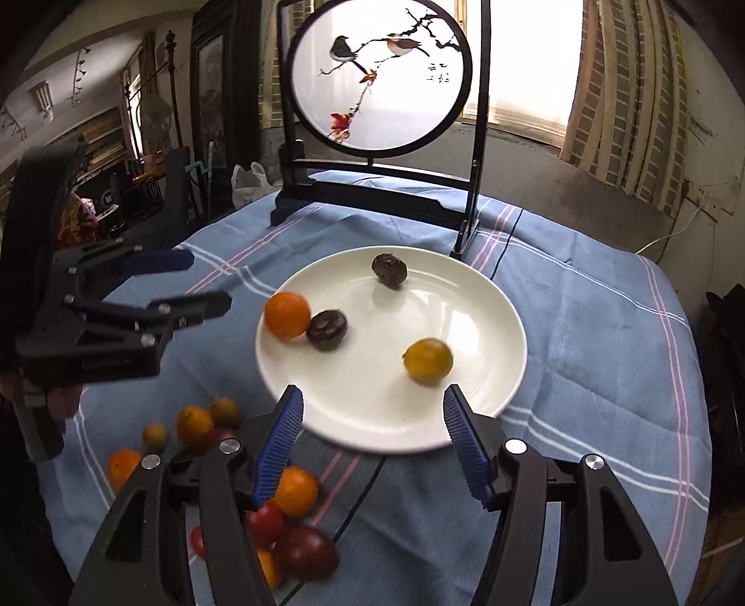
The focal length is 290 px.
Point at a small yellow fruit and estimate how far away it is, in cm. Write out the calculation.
Position in the image: (428, 361)
Endpoints: (411, 378), (445, 343)
Span in pixels = sqrt((445 - 411)^2 + (378 - 343)^2) = 49 px
Physical span: about 4.1 cm
Distance from the camera = focal length * physical span / span in pixels = 290 * 4.1 / 49 = 24.3 cm
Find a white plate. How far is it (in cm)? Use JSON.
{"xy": [423, 416], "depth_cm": 22.1}
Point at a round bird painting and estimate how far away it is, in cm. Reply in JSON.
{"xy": [380, 75], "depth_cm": 30.6}
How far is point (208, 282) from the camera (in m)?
0.37
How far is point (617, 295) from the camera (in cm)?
33.9
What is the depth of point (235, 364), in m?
0.27
